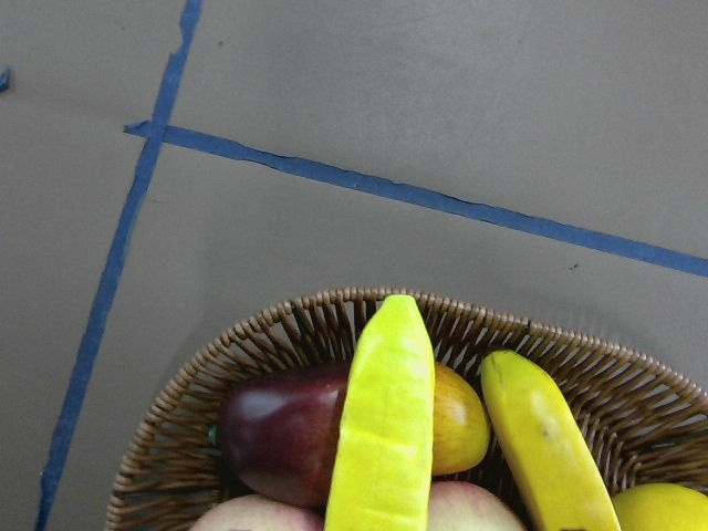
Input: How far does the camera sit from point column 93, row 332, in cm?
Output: 27.1 centimeters
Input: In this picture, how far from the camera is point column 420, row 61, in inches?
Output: 11.4 inches
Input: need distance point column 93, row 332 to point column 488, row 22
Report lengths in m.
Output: 0.278 meters
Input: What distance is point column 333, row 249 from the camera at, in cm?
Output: 27.9 centimeters
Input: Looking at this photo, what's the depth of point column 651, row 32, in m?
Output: 0.297 meters
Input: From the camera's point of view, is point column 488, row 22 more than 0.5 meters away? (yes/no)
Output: no
